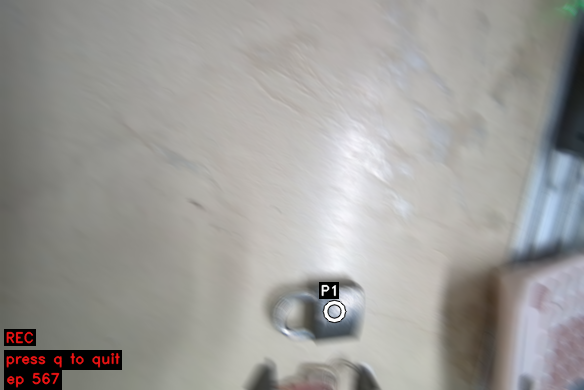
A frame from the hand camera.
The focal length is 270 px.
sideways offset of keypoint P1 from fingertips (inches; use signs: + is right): 0.5
